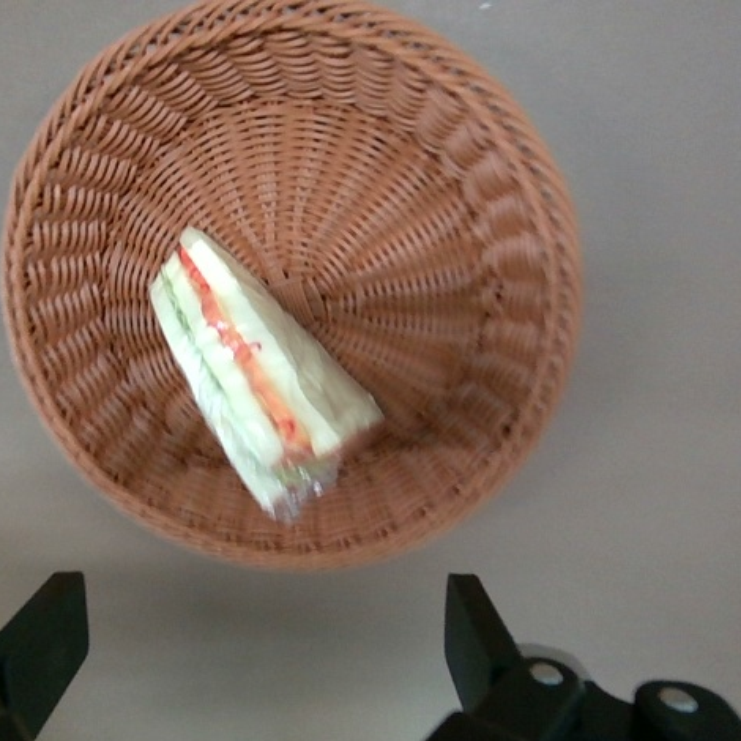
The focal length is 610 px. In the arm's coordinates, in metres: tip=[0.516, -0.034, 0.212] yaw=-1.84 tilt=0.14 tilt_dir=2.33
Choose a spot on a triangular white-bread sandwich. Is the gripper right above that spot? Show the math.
Triangular white-bread sandwich: at (262, 377)
Where the gripper would land: (302, 447)
Offset right in the picture: about -0.020 m
Offset up in the picture: about 0.024 m
Picture right, in the arm's axes = (cos(yaw), sin(yaw)) = (cos(-1.84), sin(-1.84)) = (-0.266, -0.964)
Picture up, in the arm's axes = (-sin(yaw), cos(yaw)) = (0.964, -0.266)
Move = offset right * picture right + offset up * picture up = -0.020 * (-0.266, -0.964) + 0.024 * (0.964, -0.266) = (0.028, 0.013) m
Target = tip + move = (0.516, -0.034) + (0.028, 0.013) = (0.544, -0.021) m
Length of the move = sqrt(0.028^2 + 0.013^2) = 0.031 m
Lined up (within 0.02 m)? 0.031 >= 0.02, so no
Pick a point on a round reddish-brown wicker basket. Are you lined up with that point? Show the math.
Round reddish-brown wicker basket: at (470, 207)
Where the gripper would land: (302, 447)
Offset right in the picture: about 0.082 m
Offset up in the picture: about 0.095 m
Picture right, in the arm's axes = (cos(yaw), sin(yaw)) = (cos(-1.84), sin(-1.84)) = (-0.266, -0.964)
Picture up, in the arm's axes = (-sin(yaw), cos(yaw)) = (0.964, -0.266)
Move = offset right * picture right + offset up * picture up = 0.082 * (-0.266, -0.964) + 0.095 * (0.964, -0.266) = (0.070, -0.104) m
Target = tip + move = (0.516, -0.034) + (0.070, -0.104) = (0.586, -0.138) m
Length of the move = sqrt(0.070^2 + (-0.104)^2) = 0.125 m
Lined up (within 0.02 m)? 0.125 >= 0.02, so no
